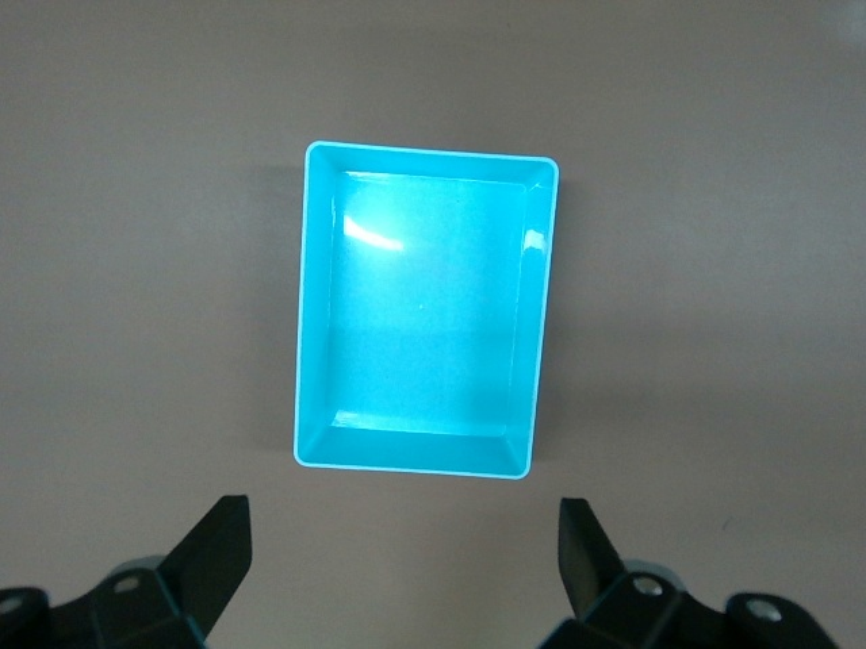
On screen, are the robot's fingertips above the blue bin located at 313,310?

No.

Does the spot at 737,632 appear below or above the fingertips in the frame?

The spot at 737,632 appears below the fingertips in the frame.

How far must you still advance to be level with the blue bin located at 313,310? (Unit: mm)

It's 393 mm.

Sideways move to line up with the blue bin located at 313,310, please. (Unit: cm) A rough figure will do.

My estimate is 12 cm left.

